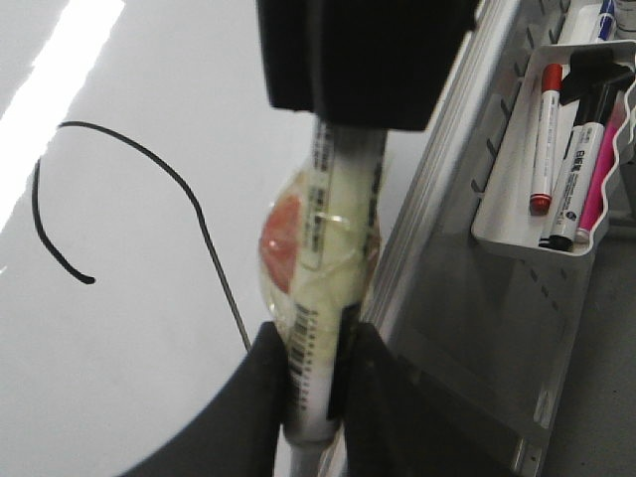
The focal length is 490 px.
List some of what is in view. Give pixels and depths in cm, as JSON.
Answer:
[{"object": "marker", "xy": [323, 258], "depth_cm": 8.8}]

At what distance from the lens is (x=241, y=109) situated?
23.7 cm

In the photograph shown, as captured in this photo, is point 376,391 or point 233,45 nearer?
point 376,391

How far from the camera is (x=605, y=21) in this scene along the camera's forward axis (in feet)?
1.66

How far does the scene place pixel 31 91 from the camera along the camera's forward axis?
0.22 meters

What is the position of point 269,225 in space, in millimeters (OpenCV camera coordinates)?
(-10, 1, 102)

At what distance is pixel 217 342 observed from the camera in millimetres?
212

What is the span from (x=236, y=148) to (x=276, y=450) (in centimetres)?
17.2

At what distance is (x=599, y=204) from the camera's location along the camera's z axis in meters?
0.36

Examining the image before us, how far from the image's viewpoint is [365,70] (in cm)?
7.4

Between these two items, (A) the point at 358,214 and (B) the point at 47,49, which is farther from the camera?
(B) the point at 47,49

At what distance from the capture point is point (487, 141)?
1.360 feet

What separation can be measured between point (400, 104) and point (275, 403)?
0.172 ft

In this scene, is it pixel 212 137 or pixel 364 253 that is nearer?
pixel 364 253

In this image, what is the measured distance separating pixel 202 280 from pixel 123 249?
0.118 ft

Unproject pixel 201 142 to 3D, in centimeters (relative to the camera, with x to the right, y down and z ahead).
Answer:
(-5.5, -3.6, 23.0)

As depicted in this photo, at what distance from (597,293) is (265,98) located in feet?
3.30

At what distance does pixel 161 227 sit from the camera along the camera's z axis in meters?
0.22
